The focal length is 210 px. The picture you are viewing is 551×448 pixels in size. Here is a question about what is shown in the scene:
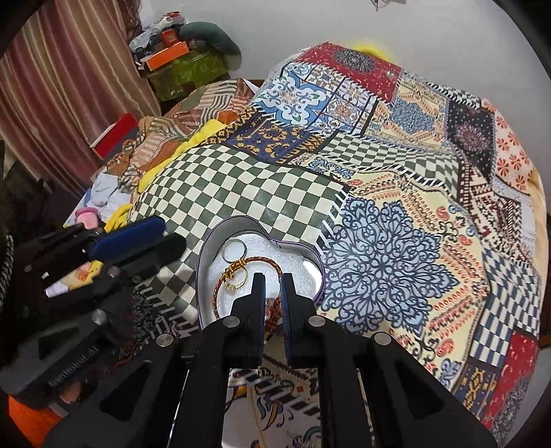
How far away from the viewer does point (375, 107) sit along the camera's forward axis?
0.344 m

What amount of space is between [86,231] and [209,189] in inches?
5.51

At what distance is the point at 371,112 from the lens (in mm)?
340

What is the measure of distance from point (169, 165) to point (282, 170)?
0.164 m

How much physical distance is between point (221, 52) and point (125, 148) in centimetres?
104.8

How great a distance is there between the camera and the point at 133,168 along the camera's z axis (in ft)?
2.012

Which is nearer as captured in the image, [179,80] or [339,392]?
[339,392]

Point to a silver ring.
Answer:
[234,250]

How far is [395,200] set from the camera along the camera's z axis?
0.603ft

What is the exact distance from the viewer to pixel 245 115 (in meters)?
0.311

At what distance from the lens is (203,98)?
2.687 feet

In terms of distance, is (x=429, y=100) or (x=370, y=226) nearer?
(x=370, y=226)

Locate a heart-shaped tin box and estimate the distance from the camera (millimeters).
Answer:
[210,248], 173 millimeters

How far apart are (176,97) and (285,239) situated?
1533 millimetres

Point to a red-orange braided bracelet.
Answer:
(276, 265)

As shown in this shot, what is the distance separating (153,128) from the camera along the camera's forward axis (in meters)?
0.724

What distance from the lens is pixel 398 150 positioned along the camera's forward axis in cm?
26.3

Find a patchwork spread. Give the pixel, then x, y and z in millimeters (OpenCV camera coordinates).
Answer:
(396, 213), at (123, -14, 178)

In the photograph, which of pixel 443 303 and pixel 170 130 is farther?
pixel 170 130

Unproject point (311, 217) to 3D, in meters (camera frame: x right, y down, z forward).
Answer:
(0.039, -0.009, 0.189)

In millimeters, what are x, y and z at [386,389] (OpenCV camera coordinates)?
(36, 49, 43)
